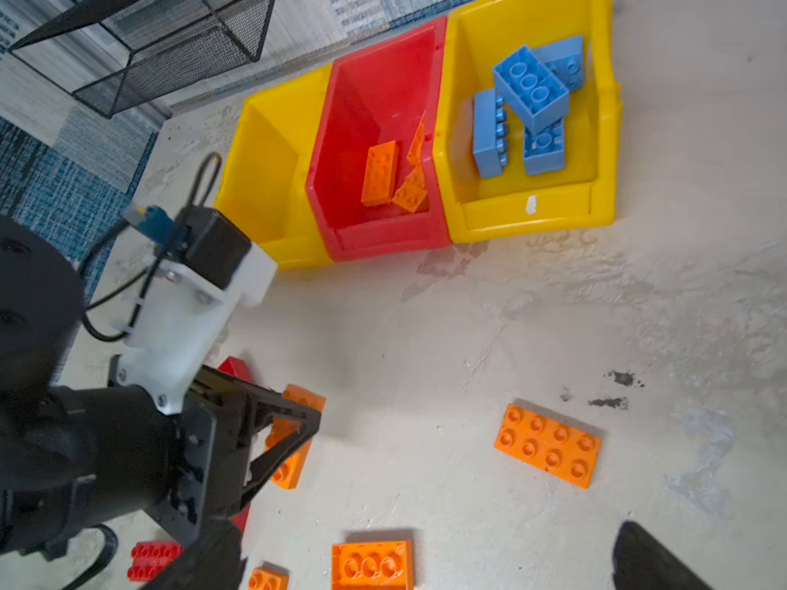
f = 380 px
### Is the list [the orange brick seen at [378, 185], the orange lego seen at [537, 439]] already sorted by image x from largest to smallest, with x growing rightward?
no

### If the orange lego seen at [537, 439] drifted to the right in the image and the orange brick seen at [378, 185] didn't move, would the two get closer horizontally?
no

